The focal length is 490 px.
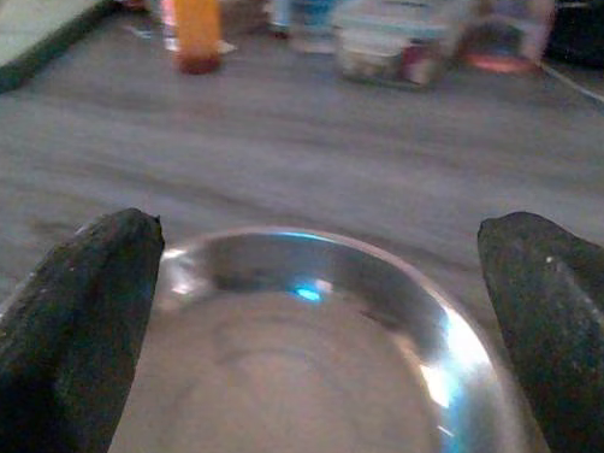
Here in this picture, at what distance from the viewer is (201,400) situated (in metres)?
0.160

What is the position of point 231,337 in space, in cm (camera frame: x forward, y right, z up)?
(17.6, -2.5, -4.0)

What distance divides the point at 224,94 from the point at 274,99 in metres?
0.041

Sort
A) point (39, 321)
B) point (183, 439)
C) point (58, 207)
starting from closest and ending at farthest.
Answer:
point (39, 321) → point (183, 439) → point (58, 207)

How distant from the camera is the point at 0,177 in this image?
0.279 m

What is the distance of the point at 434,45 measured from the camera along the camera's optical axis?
1.263ft

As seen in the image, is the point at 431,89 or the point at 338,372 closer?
the point at 338,372

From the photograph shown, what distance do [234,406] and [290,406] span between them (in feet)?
0.060

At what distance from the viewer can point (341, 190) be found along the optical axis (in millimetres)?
265

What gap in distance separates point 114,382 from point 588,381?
0.222 feet

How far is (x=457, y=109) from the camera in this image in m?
0.351

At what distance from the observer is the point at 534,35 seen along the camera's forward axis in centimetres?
42.6

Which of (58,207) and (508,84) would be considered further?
(508,84)

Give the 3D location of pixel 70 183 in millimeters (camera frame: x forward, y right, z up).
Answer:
(274, -131, 24)

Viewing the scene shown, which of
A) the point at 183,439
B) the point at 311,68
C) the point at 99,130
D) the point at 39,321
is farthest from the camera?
the point at 311,68

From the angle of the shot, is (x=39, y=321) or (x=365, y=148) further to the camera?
(x=365, y=148)

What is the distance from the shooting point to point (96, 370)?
68 mm

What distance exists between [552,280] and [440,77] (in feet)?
1.164

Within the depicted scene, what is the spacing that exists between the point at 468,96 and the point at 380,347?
0.262 meters

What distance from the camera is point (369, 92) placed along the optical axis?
375 millimetres

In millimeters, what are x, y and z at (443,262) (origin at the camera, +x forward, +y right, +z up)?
(217, 63, -16)

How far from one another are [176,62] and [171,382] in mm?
331

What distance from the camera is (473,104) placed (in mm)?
356
